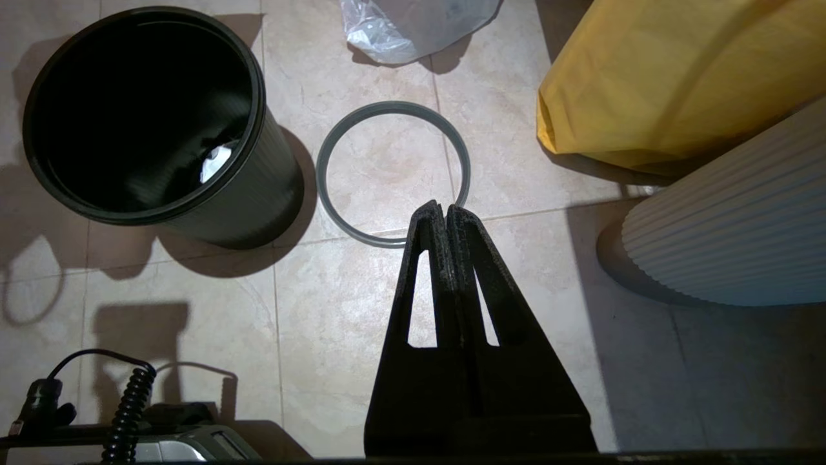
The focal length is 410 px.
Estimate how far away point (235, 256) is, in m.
0.669
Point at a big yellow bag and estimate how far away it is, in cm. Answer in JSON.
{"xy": [681, 73], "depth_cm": 43.8}
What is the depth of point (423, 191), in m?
0.689
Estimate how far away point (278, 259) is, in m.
0.667
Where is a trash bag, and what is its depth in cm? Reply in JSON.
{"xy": [400, 30], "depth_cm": 70.4}
